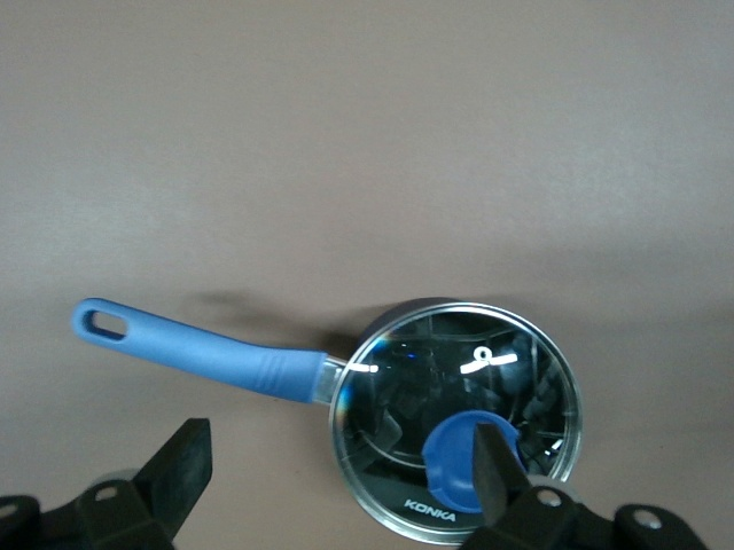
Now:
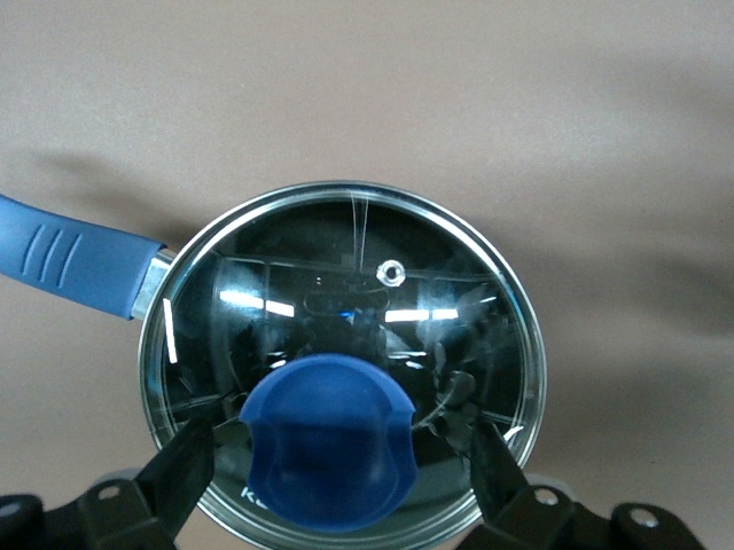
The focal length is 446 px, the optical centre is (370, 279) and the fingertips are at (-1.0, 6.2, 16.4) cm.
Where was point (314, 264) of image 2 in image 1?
[429, 353]
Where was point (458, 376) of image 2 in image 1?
[528, 412]
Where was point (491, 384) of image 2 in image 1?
[548, 413]
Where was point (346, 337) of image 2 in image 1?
[463, 396]
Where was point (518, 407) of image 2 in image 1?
[567, 423]
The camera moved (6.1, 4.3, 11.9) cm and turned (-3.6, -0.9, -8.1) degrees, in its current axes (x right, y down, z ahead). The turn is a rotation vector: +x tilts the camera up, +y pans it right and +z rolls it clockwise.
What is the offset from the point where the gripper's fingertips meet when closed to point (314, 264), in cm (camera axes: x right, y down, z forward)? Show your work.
Match in image 1: (429, 353)
Lens distortion: small
With the camera's turn undone = (429, 353) rotated by (3.6, 0.9, 8.1) degrees = (427, 333)
Disparity in x = 427 − 314 = 113 px
Pixels from centre = 427 − 370 = 57 px
Depth = (focal length × move right − pixels from centre × move ahead) / disparity = (446 × 6.1 − 57 × 11.9) / 113 = (2720.6 − 678.3) / 113 = 2042.3 / 113 = 18.1 cm
Right of the camera = (x − centre x) × depth / focal length = (314 − 370) × 18.1 / 446 = -2.3 cm
Down from the camera = (y − centre y) × depth / focal length = (264 − 279) × 18.1 / 446 = -0.6 cm
Offset = (right, down, depth) − fingertips = (-2.3, -0.6, 18.1) − (-1.0, 6.2, 16.4) = (-1.3, -6.8, 1.7) cm
Between the fingers? no
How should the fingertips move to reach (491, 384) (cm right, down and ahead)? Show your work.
Match in image 1: (548, 413)
Lens distortion: small
With the camera's turn undone = (548, 413) rotated by (3.6, 0.9, 8.1) degrees = (534, 408)
Disparity in x = 534 − 491 = 43 px
Pixels from centre = 534 − 370 = 164 px
Depth = (focal length × move right − pixels from centre × move ahead) / disparity = (446 × 6.1 − 164 × 11.9) / 43 = (2720.6 − 1951.6) / 43 = 769 / 43 = 17.9 cm
Right of the camera = (x − centre x) × depth / focal length = (491 − 370) × 17.9 / 446 = 4.9 cm
Down from the camera = (y − centre y) × depth / focal length = (384 − 279) × 17.9 / 446 = 4.2 cm
Offset = (right, down, depth) − fingertips = (4.9, 4.2, 17.9) − (-1.0, 6.2, 16.4) = (5.9, -2.0, 1.5) cm
Between the fingers? no
